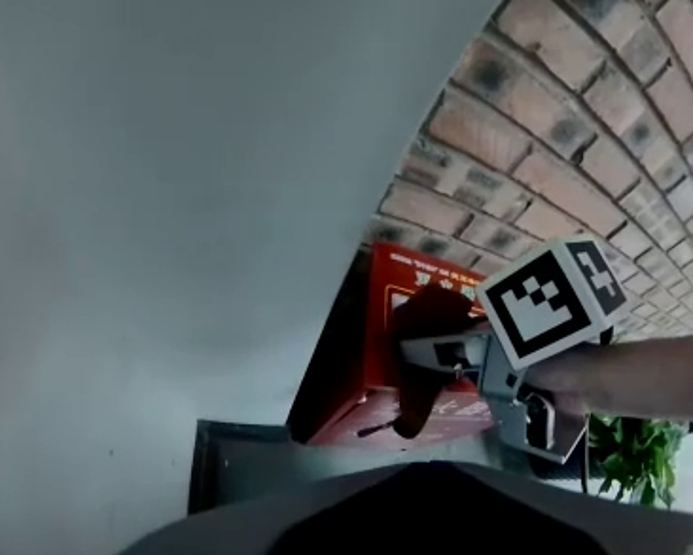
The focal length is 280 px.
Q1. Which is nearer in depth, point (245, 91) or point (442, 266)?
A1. Point (245, 91), by the look of it.

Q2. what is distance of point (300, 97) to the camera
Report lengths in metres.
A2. The depth is 0.11 m.

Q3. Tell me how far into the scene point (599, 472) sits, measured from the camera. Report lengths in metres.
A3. The depth is 0.53 m.

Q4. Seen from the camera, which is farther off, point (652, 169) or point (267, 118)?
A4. Farther: point (652, 169)

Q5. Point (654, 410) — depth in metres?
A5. That's 0.09 m.

